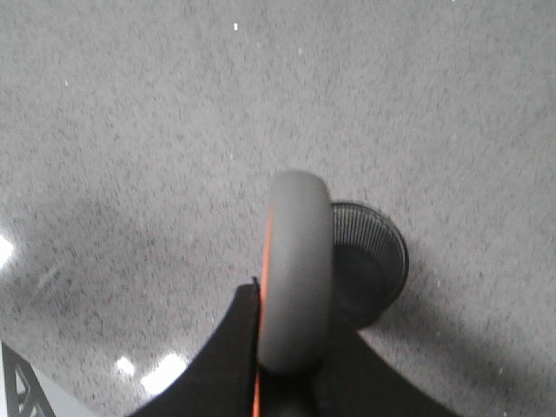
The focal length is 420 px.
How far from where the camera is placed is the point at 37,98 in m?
0.52

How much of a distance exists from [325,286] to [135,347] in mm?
364

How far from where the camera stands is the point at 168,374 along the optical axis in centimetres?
36.9

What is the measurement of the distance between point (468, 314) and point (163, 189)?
314 millimetres

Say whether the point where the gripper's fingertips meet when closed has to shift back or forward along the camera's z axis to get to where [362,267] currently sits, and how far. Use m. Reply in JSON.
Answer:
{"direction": "forward", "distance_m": 0.253}

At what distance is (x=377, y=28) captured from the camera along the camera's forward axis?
0.51 metres

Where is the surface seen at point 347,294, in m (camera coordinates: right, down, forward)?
(0.056, 0.082, 0.364)

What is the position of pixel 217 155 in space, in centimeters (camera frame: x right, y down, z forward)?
(-6.9, -4.8, 45.8)

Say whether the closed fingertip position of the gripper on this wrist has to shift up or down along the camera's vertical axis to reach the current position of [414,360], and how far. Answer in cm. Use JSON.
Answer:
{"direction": "down", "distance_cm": 10.0}

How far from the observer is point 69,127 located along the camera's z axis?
1.630ft

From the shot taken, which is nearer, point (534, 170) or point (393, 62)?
point (534, 170)

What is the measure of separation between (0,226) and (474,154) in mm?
493

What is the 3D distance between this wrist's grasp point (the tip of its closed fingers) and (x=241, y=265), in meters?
0.29

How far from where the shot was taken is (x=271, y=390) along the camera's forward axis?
0.07 meters

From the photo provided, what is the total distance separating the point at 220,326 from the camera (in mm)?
90

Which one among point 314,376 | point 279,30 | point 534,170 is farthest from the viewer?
point 279,30

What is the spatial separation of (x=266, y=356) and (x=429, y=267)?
342 mm

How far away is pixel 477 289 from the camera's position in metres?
0.37

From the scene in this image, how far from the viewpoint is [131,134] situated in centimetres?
48.2

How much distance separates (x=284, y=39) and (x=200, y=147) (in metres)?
0.17

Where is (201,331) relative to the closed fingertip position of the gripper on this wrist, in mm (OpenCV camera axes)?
(-72, 86, 265)

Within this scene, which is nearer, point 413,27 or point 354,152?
point 354,152

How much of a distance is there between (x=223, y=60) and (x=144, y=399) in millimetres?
370

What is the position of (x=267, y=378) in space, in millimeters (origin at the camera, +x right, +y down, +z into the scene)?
(-3, 32, 76)

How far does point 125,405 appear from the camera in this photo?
1.190 feet

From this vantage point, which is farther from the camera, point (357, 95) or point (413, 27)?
point (413, 27)

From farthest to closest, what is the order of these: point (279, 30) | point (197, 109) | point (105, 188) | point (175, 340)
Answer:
point (279, 30) → point (197, 109) → point (105, 188) → point (175, 340)
